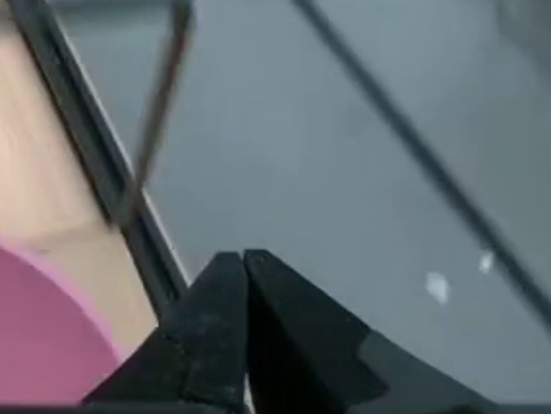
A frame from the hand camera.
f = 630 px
[request] Which lies at a shorter distance from the camera: the surface at (544, 279) or the surface at (497, 76)?
[A] the surface at (544, 279) [B] the surface at (497, 76)
[reply] [A]
[request] Give me the range from the camera to the surface at (200, 49).
[A] 165 cm [B] 276 cm
[reply] [A]
[request] How far does the surface at (478, 28) lie from the point of view of this shot?
[A] 116 cm [B] 212 cm
[reply] [B]
[request] What distance separates the surface at (180, 35) from the camera?
[A] 42 cm [B] 19 cm
[reply] [B]
